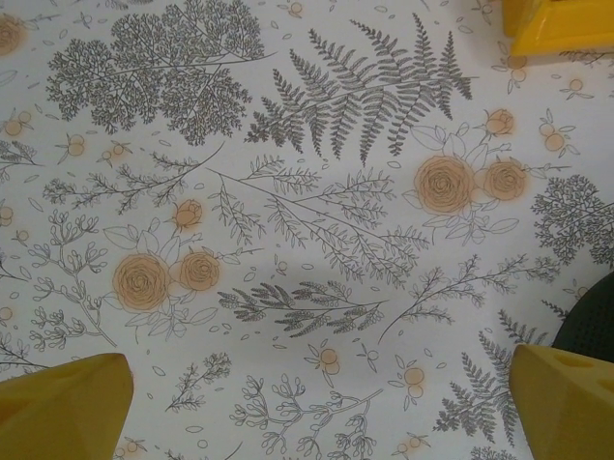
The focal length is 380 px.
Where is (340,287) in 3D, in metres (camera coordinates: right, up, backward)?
(0.023, -0.039, -0.253)

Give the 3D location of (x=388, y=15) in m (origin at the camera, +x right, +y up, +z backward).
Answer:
(0.057, 0.149, -0.260)

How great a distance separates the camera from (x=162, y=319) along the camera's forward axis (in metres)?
0.26

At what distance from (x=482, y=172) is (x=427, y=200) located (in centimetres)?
4.2

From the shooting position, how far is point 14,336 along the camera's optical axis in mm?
259

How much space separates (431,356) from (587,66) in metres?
0.22

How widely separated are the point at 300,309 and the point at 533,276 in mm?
157

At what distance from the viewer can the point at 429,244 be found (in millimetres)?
252

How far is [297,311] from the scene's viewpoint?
0.25 meters

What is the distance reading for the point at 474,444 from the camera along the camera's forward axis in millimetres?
245

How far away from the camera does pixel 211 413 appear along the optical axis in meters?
0.25

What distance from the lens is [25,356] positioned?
0.846 feet

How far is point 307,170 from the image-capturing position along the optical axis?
0.26 m

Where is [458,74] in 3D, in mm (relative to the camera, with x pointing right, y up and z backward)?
(104, 107, -256)

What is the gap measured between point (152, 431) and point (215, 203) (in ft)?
0.53

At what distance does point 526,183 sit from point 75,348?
327mm

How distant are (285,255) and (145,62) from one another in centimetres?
16.8

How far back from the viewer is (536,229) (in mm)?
250
